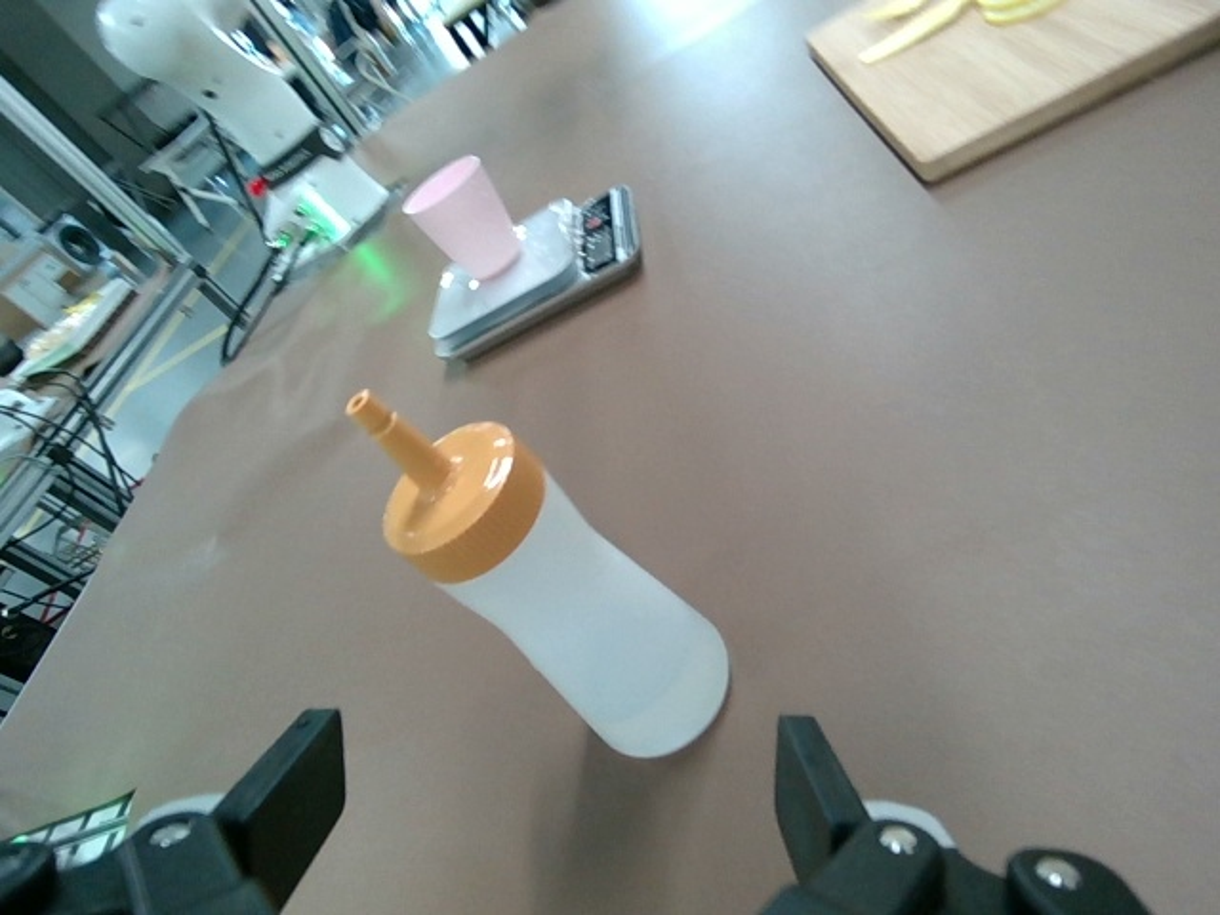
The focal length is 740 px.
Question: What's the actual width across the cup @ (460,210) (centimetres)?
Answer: 6.6 centimetres

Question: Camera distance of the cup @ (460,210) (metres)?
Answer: 0.599 metres

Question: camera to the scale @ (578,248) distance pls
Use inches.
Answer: 25.2 inches

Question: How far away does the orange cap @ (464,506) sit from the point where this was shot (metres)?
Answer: 0.222 metres

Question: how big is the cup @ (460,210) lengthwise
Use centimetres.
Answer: 10.3 centimetres

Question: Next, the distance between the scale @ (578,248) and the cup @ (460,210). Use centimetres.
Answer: 10.4 centimetres

